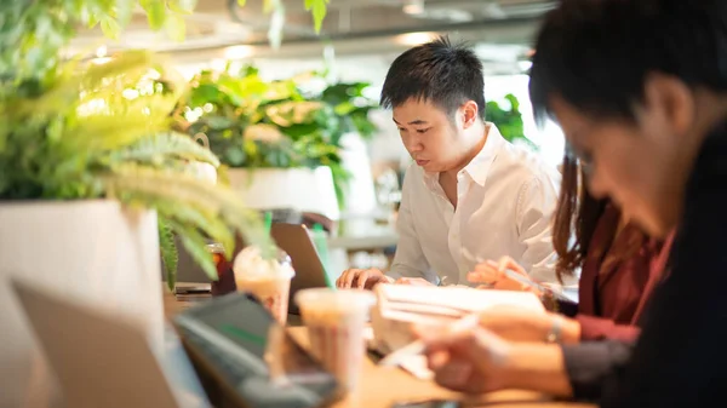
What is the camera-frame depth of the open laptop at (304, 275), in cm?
206.8
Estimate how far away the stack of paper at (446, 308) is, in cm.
154.0
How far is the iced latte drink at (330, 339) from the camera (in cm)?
111.2
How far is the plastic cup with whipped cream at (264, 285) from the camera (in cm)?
168.3
